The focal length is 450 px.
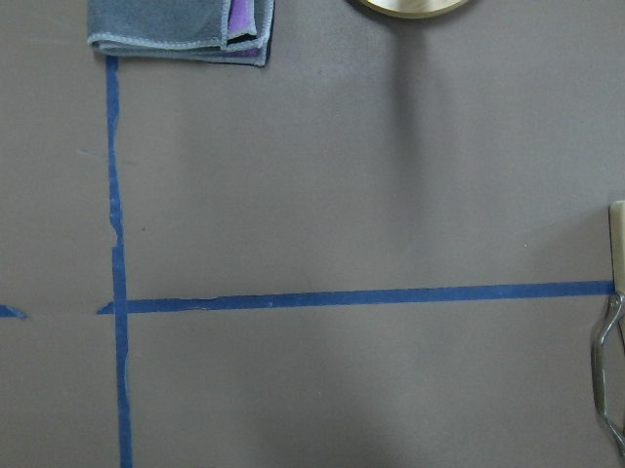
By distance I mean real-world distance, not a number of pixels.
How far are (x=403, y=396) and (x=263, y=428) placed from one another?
0.105 meters

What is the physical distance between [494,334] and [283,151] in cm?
20.1

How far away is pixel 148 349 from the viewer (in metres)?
0.338

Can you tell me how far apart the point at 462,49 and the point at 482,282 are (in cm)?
16.8

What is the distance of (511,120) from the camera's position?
0.321 metres

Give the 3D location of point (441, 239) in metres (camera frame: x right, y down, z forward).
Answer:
(0.092, 0.005, 0.324)

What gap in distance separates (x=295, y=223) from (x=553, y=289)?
0.189 m

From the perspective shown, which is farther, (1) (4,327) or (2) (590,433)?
(1) (4,327)

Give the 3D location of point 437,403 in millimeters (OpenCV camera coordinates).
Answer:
(89, 122, 323)

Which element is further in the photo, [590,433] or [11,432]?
[11,432]

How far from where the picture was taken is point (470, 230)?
1.059 feet

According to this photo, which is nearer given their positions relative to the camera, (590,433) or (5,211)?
(590,433)

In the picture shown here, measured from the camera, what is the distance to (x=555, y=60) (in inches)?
12.59

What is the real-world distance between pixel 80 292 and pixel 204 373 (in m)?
0.113

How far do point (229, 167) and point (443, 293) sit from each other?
7.15 inches

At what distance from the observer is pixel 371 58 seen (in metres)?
0.328

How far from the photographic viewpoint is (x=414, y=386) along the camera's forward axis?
1.065ft

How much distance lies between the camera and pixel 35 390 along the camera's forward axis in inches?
13.51

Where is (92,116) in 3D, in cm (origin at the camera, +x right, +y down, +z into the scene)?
(-16.7, -8.8, 34.1)

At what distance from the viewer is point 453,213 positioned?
1.062 ft

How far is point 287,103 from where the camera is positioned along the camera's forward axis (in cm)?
33.2
